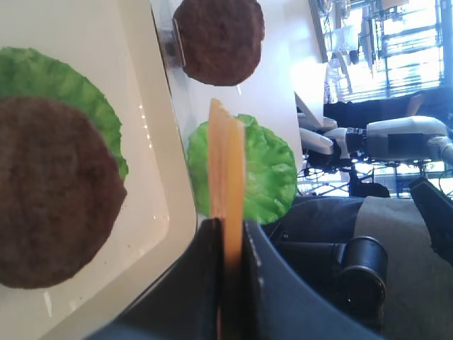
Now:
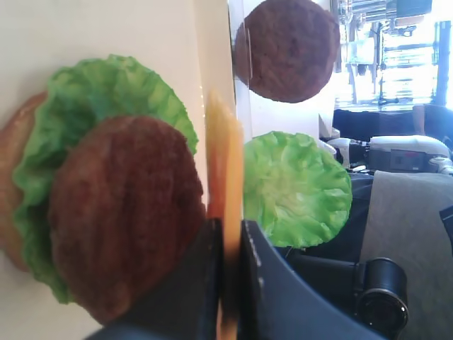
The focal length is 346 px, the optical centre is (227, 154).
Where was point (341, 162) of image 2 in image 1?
[338, 153]
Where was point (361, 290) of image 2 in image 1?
[339, 268]
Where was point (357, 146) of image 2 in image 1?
[354, 135]
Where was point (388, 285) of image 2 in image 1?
[367, 262]
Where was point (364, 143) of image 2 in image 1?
[361, 131]
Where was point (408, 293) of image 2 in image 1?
[387, 270]
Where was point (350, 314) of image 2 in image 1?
[330, 292]
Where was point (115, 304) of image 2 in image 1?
[10, 262]
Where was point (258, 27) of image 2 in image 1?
[189, 17]
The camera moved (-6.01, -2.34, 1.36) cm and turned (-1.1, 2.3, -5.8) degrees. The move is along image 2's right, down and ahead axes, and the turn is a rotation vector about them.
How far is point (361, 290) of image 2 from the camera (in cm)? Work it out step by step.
In image 1: (339, 268)
Lens distortion: small
With the camera's turn undone = (339, 268) rotated by (1.1, -2.3, 5.8) degrees = (312, 269)
Shift in x = 312 - 361 = -49 px
Pixels from centre = 312 - 227 = 85 px
Depth = (focal length × move right - pixels from centre × move ahead) / shift = (346 × (-6.01) - 85 × 1.36) / (-49) = (-2079.46 - 115.6) / (-49) = -2195.06 / (-49) = 44.8 cm
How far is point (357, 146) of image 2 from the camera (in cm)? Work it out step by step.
In image 1: (354, 135)
Lens distortion: small
With the camera's turn undone = (354, 135) rotated by (1.1, -2.3, 5.8) degrees = (340, 141)
Shift in x = 340 - 357 = -17 px
Pixels from centre = 340 - 227 = 113 px
Depth = (focal length × move right - pixels from centre × move ahead) / shift = (346 × (-6.01) - 113 × 1.36) / (-17) = (-2079.46 - 153.68) / (-17) = -2233.14 / (-17) = 131.4 cm
